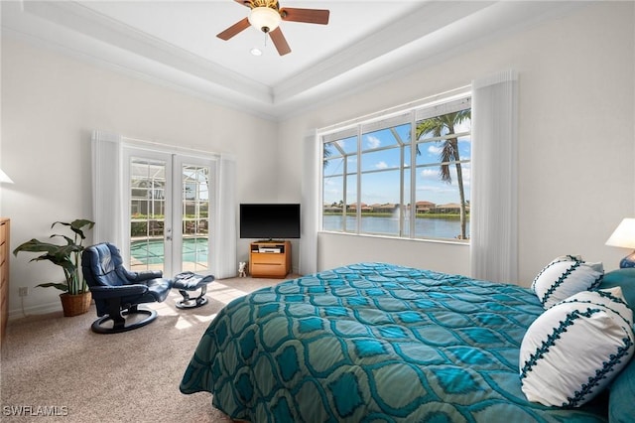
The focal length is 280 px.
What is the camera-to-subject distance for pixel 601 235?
2500 millimetres

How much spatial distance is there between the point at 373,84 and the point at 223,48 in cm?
214

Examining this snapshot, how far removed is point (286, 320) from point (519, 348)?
103 cm

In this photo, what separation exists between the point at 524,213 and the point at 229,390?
313cm

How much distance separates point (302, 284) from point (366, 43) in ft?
10.3

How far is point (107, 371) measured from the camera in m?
2.10

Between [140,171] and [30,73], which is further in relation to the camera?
[140,171]

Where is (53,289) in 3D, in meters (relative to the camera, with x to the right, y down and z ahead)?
(-3.16, 0.93, 3.34)

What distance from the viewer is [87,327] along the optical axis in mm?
2883

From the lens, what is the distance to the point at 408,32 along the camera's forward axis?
317cm

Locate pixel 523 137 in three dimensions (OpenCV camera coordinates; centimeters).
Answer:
(215, -77, 292)

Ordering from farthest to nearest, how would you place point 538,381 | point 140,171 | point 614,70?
point 140,171, point 614,70, point 538,381

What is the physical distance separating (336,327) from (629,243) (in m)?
2.27

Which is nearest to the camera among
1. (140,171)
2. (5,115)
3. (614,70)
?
(614,70)

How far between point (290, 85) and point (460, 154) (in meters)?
2.86

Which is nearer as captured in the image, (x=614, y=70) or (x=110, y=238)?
(x=614, y=70)

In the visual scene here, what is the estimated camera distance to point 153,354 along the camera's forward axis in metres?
2.36

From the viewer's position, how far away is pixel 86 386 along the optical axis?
1926mm

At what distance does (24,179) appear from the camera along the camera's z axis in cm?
313

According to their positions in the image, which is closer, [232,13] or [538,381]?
[538,381]

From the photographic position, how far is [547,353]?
0.89 m

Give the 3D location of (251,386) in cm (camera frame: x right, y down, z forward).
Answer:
(-33, 86, 138)

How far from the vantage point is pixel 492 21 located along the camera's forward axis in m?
2.86
